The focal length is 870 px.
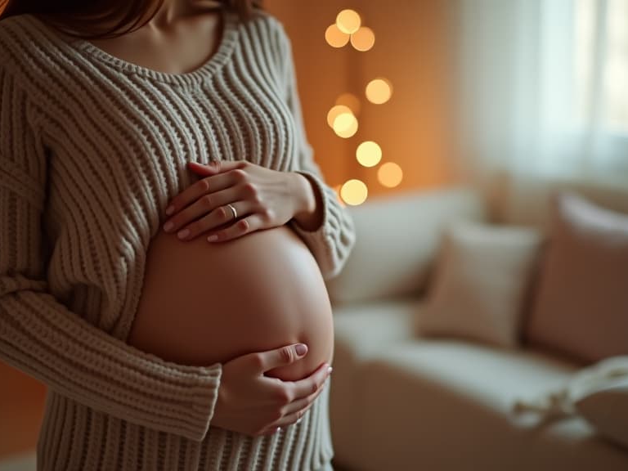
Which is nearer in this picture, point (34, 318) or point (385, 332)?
point (34, 318)

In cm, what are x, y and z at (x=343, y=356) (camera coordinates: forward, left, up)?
(246, -8, -34)

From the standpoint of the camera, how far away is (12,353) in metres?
1.02

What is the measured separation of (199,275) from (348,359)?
144 cm

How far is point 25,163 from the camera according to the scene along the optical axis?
1010 mm

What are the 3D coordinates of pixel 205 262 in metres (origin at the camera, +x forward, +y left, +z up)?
(1.06, 0.13, -0.03)

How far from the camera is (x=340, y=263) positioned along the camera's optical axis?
125 cm

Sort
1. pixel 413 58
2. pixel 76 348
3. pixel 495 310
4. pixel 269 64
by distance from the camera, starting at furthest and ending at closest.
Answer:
pixel 413 58
pixel 495 310
pixel 269 64
pixel 76 348

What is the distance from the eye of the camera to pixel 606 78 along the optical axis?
2.73 meters

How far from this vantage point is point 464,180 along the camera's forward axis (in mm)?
3224

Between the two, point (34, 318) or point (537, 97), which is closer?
point (34, 318)

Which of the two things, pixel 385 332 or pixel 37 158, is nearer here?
pixel 37 158

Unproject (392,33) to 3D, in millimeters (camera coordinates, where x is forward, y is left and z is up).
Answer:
(3495, -311, 808)

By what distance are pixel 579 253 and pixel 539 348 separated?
300 millimetres

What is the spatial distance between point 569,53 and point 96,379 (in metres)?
2.22

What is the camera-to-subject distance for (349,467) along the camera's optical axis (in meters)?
2.45

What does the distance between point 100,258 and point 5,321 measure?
13 centimetres

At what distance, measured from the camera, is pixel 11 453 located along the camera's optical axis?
264cm

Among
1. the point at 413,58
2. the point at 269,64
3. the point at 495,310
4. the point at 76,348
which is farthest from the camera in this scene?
the point at 413,58

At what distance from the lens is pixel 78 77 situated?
104 centimetres

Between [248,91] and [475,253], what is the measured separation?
1550 mm

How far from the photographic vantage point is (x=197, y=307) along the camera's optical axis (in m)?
1.05

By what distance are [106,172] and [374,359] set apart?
4.87 ft
